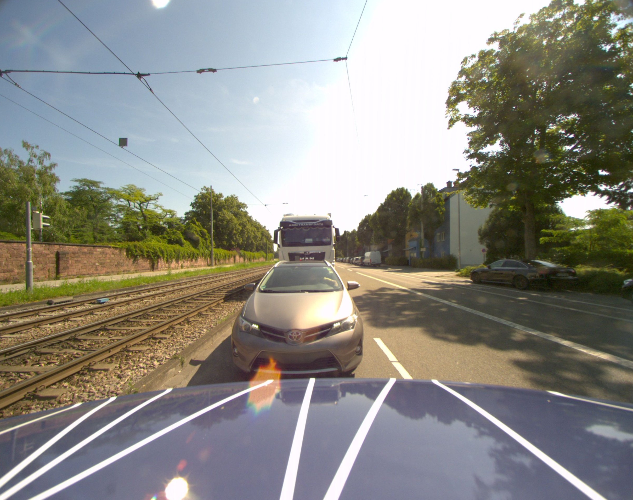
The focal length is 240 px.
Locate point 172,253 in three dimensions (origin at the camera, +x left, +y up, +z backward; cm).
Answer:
(1441, -36, -2355)

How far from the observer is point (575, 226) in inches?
625

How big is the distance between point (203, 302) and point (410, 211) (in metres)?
30.6

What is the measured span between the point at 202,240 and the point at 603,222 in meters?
35.9

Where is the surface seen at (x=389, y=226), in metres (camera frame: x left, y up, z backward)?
(-12.27, 3.92, -40.41)

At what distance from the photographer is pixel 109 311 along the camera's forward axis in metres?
7.15

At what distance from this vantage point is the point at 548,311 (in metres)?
7.09

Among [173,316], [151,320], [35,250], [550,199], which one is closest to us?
[151,320]

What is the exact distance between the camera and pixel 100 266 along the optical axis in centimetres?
1585

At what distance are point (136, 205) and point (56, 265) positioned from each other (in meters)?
31.0

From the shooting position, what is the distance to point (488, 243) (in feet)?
71.1

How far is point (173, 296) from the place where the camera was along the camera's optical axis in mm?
10318

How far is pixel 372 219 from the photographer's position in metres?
52.9

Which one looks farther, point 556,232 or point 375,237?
point 375,237

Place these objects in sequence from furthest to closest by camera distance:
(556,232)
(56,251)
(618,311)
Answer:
(556,232), (56,251), (618,311)

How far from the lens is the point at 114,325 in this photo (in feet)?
18.1

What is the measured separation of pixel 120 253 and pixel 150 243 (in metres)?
4.10

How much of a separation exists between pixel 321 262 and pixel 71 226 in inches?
1332

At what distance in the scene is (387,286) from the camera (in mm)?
12454

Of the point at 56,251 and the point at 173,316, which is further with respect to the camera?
the point at 56,251

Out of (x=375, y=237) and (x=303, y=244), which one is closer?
(x=303, y=244)

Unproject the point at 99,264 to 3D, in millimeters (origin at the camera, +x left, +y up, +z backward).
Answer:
(14673, -998, -15869)

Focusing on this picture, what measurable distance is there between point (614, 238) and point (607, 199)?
1265cm
